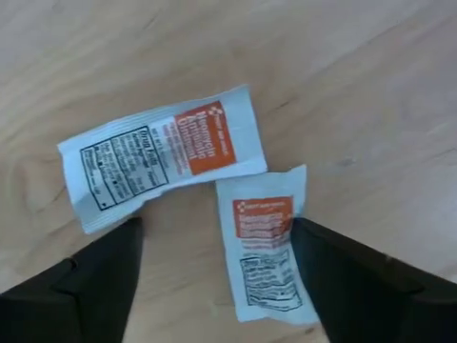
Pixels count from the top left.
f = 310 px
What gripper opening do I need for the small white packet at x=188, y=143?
2.5 cm
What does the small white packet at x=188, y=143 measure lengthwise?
6.3 cm
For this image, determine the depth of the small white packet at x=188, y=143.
9.5 cm
